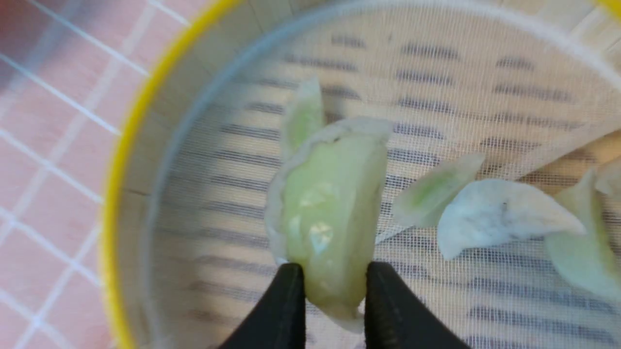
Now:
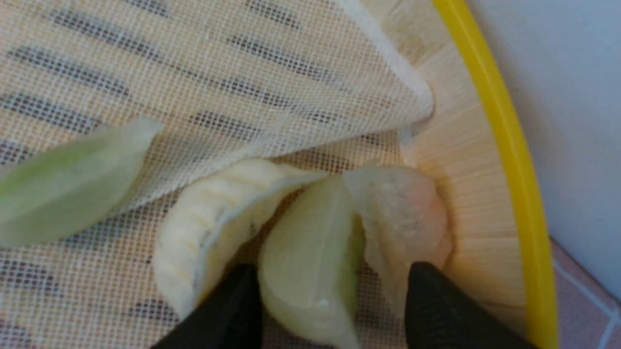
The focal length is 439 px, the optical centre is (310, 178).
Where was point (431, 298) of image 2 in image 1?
on the gripper
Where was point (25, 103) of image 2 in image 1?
[397, 159]
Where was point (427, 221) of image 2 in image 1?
out of view
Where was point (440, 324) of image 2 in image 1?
on the gripper
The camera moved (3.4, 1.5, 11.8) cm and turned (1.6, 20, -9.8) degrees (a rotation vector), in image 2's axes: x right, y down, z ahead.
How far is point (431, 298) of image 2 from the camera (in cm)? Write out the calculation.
Same point in image 1: it moves with the camera, so can't triangulate
Estimated depth ≈ 9.2 cm
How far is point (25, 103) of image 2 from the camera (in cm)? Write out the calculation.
Same point in image 1: (397, 159)
Lens distortion: small
Without the rotation = (397, 159) rotated by (-1.6, -20, 9.8) degrees = (244, 173)
Parallax in x = 244 - 25 = 219 px
Pixels from centre = 244 - 310 = -66 px
Depth = (focal length × move right - pixels from centre × move ahead) / parallax = (439 × 3.4 - (-66) × 11.8) / 219 = (1492.6 - (-778.8)) / 219 = 2271.4 / 219 = 10.4 cm
